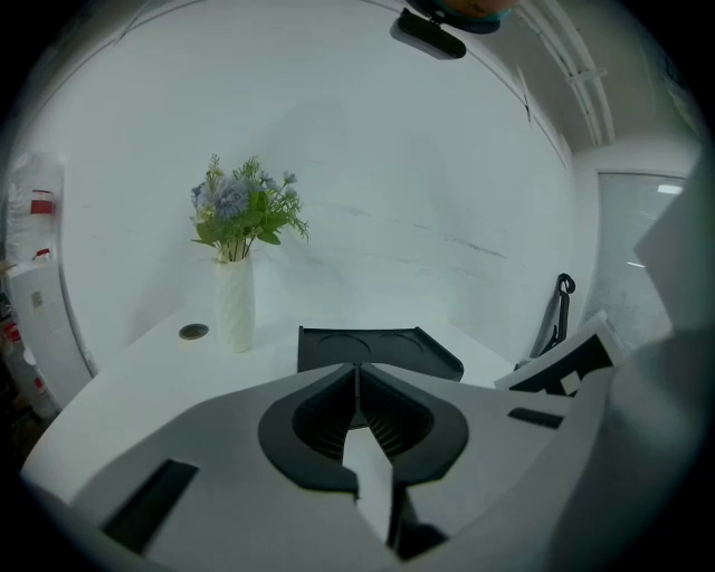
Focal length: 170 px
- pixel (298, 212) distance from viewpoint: 362 millimeters.
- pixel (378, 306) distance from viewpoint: 480 millimeters.
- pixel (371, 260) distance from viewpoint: 439 millimeters.
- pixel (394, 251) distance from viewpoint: 449 millimeters.
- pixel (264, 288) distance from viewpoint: 385 millimeters.
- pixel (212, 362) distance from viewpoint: 222 millimeters.
